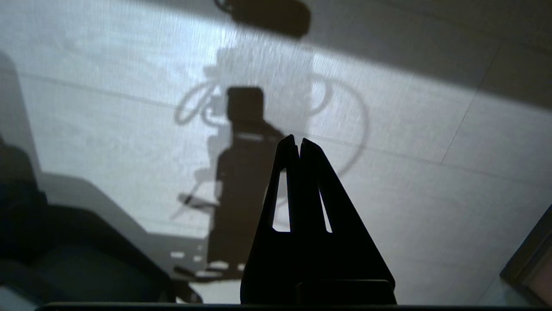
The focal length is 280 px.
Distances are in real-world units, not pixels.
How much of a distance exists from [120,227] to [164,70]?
26.8cm

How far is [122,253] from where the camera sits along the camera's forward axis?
0.472 m

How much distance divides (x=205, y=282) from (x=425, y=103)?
1.585 feet

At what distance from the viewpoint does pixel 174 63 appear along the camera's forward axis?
0.364 metres

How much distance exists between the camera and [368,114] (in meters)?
0.414

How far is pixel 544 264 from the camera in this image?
1.672ft

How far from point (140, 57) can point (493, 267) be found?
746mm

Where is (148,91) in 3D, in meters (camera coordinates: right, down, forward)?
(-0.173, -0.088, 0.375)

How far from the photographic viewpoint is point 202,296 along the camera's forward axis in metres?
0.525

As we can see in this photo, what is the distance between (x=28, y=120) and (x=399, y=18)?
1.714 ft

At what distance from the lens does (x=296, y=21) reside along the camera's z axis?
0.358 metres

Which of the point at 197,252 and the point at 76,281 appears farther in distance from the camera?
the point at 197,252

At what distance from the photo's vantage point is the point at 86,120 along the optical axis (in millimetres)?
383

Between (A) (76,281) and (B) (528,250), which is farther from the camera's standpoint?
(B) (528,250)

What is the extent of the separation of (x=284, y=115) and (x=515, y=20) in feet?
1.136

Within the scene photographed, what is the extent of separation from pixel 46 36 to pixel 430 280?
75.7cm

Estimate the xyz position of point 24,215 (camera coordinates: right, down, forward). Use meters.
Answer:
(-0.380, 0.090, 0.416)

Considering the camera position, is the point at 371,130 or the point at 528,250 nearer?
the point at 371,130

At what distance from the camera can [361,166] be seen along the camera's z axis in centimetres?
44.6

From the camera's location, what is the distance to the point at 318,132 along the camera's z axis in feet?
1.374

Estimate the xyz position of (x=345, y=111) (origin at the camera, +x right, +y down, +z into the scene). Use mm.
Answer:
(103, -67, 409)
